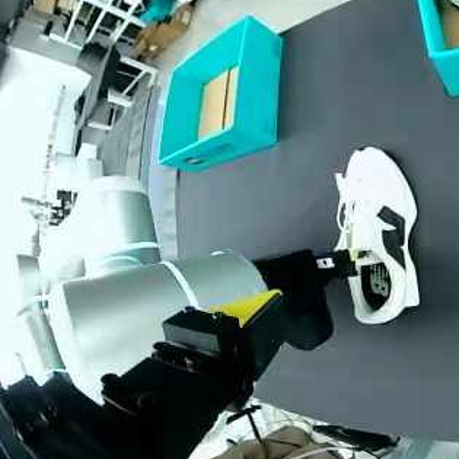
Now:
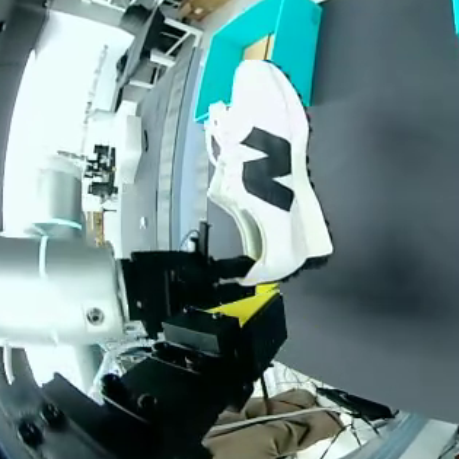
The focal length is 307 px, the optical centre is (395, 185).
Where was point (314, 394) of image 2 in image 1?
[307, 431]
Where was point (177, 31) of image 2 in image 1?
[132, 69]
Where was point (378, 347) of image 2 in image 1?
[376, 379]
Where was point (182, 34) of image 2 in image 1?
[138, 72]
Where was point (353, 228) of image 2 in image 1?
hidden
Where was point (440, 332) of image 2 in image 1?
[439, 356]
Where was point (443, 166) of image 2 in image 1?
[423, 191]
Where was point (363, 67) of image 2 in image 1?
[330, 97]
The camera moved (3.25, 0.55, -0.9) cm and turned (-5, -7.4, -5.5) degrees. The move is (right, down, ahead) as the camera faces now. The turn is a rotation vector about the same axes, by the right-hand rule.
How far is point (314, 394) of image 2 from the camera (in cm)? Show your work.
In image 1: (307, 431)
Lens distortion: too large to triangulate
Estimated depth ≈ 157.9 cm
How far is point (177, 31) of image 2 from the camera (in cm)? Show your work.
In image 1: (132, 69)
Lens distortion: too large to triangulate
Estimated depth ≈ 296.9 cm
